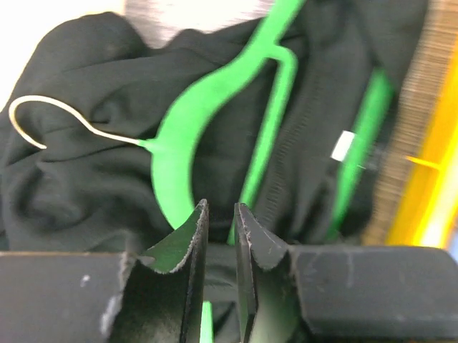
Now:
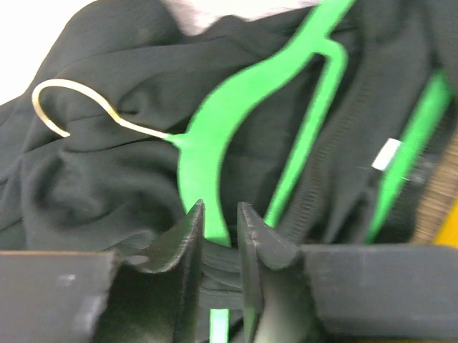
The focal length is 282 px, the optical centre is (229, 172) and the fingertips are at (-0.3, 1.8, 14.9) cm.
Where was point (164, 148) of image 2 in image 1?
[136, 153]
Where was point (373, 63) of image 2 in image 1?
[321, 65]
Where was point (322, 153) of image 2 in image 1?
[283, 148]
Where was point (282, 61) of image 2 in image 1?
[239, 66]
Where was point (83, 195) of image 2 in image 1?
[63, 202]
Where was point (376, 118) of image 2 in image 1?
[329, 114]
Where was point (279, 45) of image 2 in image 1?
[235, 53]
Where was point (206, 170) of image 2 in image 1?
[178, 172]
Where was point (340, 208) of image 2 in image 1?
[304, 198]
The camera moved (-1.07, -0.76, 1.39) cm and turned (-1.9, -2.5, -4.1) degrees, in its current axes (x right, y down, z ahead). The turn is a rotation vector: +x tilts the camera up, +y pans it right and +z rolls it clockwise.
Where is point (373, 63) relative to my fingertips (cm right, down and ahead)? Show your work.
Match in image 1: (321, 65)
Lens distortion: small
Without the rotation = (321, 65) rotated by (1.9, 2.5, 4.1) degrees = (344, 60)
Disparity in x = 344 - 373 = -29 px
Pixels from centre = 344 - 229 = 115 px
Depth = (focal length · move right - pixels from centre · move ahead) / disparity = (282 · (-1.07) - 115 · 1.39) / (-29) = (-301.74 - 159.85) / (-29) = -461.59 / (-29) = 15.9 cm
Right of the camera = (x - centre x) · depth / focal length = (373 - 229) · 15.9 / 282 = 8.1 cm
Down from the camera = (y - centre y) · depth / focal length = (63 - 172) · 15.9 / 282 = -6.1 cm
From the fingertips = (right, down, depth) - fingertips = (8.1, -6.1, 15.9) - (-0.3, 1.8, 14.9) = (8.4, -7.9, 1.0) cm
Is that point where the fingertips would close? no
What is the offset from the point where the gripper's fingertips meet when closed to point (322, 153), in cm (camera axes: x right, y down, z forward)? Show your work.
Match in image 1: (283, 148)
Lens distortion: small
Without the rotation = (283, 148) rotated by (1.9, 2.5, 4.1) degrees = (298, 143)
Disparity in x = 298 - 322 = -24 px
Pixels from centre = 298 - 229 = 69 px
Depth = (focal length · move right - pixels from centre · move ahead) / disparity = (282 · (-1.07) - 69 · 1.39) / (-24) = (-301.74 - 95.91) / (-24) = -397.65 / (-24) = 16.6 cm
Right of the camera = (x - centre x) · depth / focal length = (322 - 229) · 16.6 / 282 = 5.5 cm
Down from the camera = (y - centre y) · depth / focal length = (153 - 172) · 16.6 / 282 = -1.1 cm
From the fingertips = (right, down, depth) - fingertips = (5.5, -1.1, 16.6) - (-0.3, 1.8, 14.9) = (5.8, -2.9, 1.7) cm
Is that point where the fingertips would close? no
